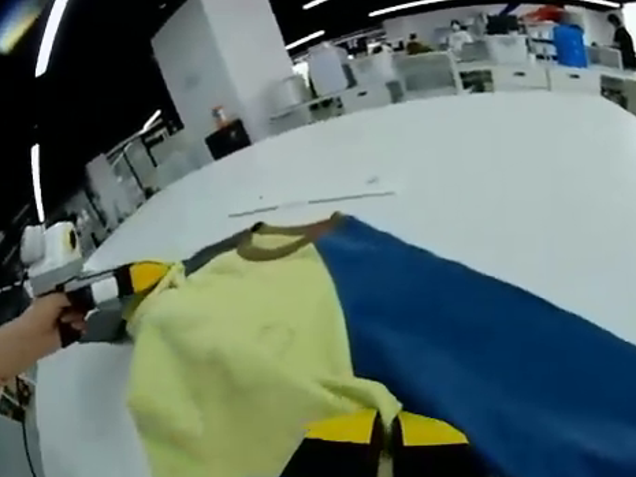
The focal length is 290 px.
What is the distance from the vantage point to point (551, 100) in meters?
0.42

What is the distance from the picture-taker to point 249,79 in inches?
100.74

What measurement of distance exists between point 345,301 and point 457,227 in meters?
0.10

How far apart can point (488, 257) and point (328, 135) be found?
1.816 feet

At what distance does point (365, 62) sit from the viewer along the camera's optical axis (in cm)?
188.8

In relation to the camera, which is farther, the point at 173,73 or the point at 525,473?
the point at 173,73

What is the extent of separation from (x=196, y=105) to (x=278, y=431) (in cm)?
334.8

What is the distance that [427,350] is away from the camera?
0.13 meters

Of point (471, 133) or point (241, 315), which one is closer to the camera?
point (241, 315)

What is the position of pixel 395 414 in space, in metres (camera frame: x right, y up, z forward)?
(0.028, -0.069, 0.095)

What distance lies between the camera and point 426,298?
0.16 meters

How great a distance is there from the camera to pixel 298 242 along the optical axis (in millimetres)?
285

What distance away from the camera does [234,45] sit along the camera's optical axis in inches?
94.68

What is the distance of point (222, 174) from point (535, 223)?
0.83m

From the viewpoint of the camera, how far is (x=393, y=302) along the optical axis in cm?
17.2

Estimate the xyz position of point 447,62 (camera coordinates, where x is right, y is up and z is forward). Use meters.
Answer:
(0.788, 1.237, 1.559)

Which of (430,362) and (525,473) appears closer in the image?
(525,473)

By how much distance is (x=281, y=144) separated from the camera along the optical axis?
0.82 meters

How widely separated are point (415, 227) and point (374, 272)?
58 mm

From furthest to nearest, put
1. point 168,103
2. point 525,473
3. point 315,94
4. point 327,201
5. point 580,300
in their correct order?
1. point 168,103
2. point 315,94
3. point 327,201
4. point 580,300
5. point 525,473

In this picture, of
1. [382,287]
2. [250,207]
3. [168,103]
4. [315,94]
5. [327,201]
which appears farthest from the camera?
[168,103]

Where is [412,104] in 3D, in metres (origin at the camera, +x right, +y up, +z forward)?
(0.230, 0.363, 0.681)

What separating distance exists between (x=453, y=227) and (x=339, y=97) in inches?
85.96
